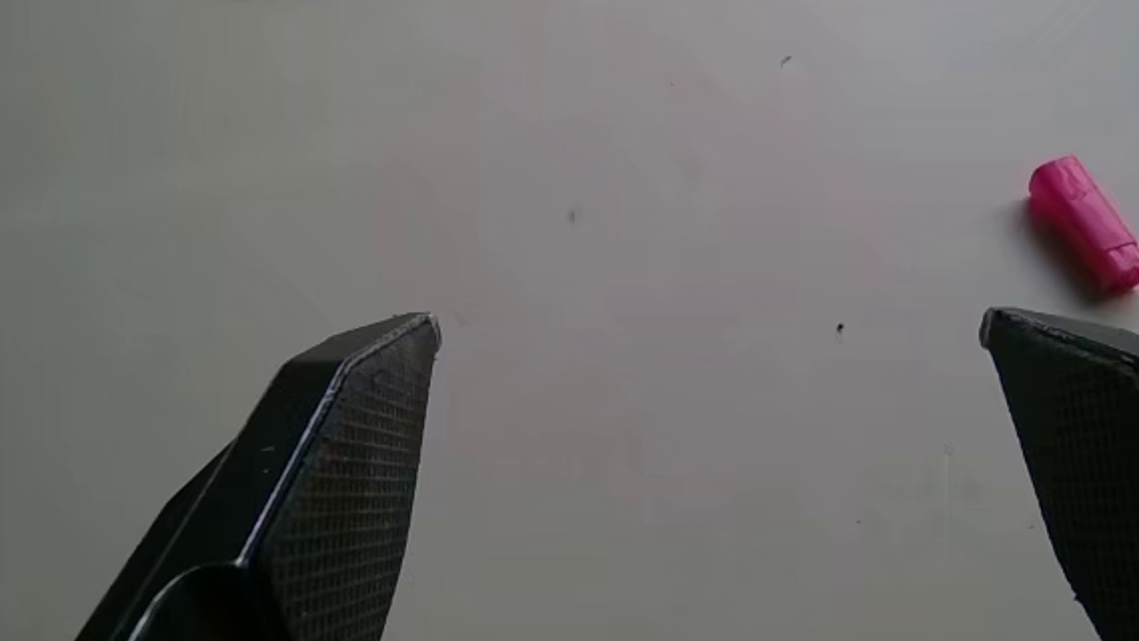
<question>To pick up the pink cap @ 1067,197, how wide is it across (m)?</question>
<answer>0.013 m</answer>
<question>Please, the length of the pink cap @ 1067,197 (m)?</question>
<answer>0.035 m</answer>
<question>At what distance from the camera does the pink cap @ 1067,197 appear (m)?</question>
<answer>0.186 m</answer>
